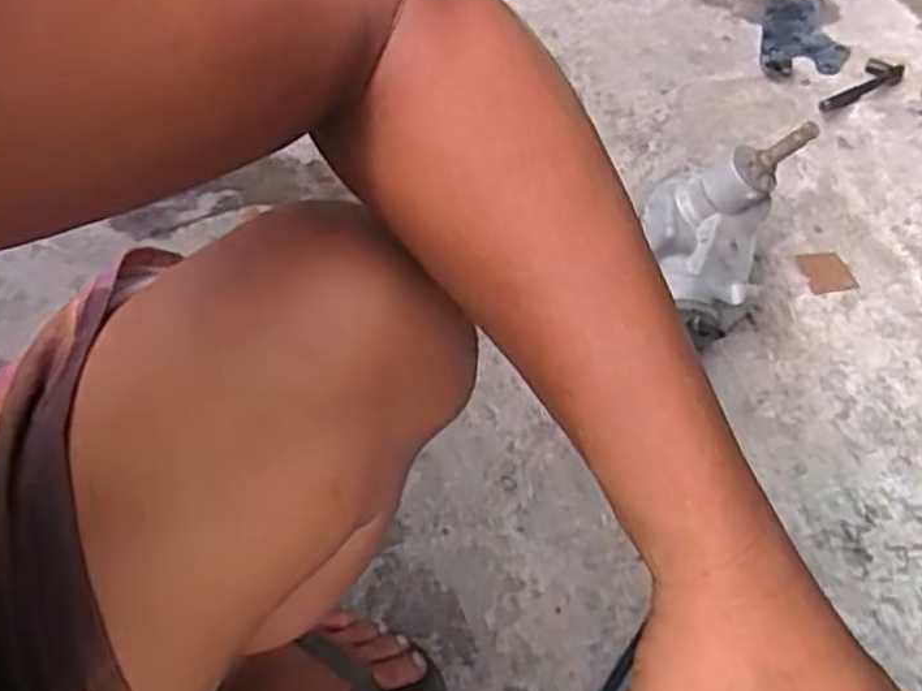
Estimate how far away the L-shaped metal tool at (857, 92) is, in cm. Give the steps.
Edges: (818, 104), (904, 66)
Real size parallel to the image plane ~ 12.1 cm
Size in the image = sqrt((904 - 818)**2 + (104 - 66)**2) = 94 px
Focal length ~ 870 px
Distance = focal length * real size / size in the image = 870 * 12.1 / 94 = 112.0 cm
